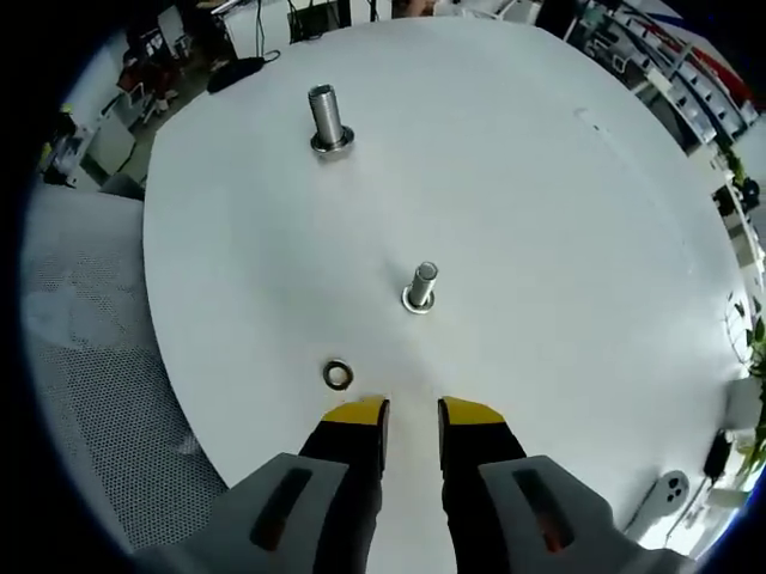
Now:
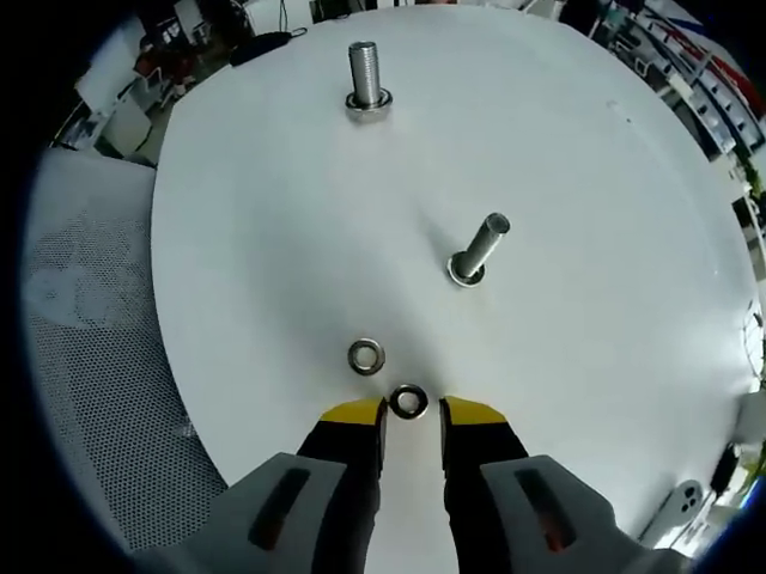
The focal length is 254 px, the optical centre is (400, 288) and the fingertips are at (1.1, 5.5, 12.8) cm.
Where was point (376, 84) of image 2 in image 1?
[337, 125]
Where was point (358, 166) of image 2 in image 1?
[323, 206]
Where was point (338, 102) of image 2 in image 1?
[304, 139]
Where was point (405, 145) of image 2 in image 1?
[366, 182]
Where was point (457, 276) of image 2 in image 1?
[411, 305]
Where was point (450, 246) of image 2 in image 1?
[405, 279]
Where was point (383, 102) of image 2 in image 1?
[346, 140]
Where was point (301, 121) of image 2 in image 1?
[271, 160]
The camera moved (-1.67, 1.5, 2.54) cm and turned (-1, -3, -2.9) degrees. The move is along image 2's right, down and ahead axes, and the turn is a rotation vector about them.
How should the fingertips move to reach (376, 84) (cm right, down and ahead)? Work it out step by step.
In image 1: (337, 125)
Lens distortion: too large to triangulate
Estimated depth ≈ 13.8 cm
Right of the camera ≈ -1.8 cm
Down from the camera ≈ -14.7 cm
Offset = (right, down, depth) − fingertips = (-1.8, -14.7, 13.8) − (1.1, 5.5, 12.8) = (-2.9, -20.2, 1.0) cm
Would closing now pinch that exact spot? no
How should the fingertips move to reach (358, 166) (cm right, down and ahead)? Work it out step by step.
In image 1: (323, 206)
Lens distortion: too large to triangulate
Estimated depth ≈ 15.8 cm
Right of the camera ≈ -2.9 cm
Down from the camera ≈ -8.3 cm
Offset = (right, down, depth) − fingertips = (-2.9, -8.3, 15.8) − (1.1, 5.5, 12.8) = (-4.0, -13.8, 3.0) cm
Would closing now pinch that exact spot? no
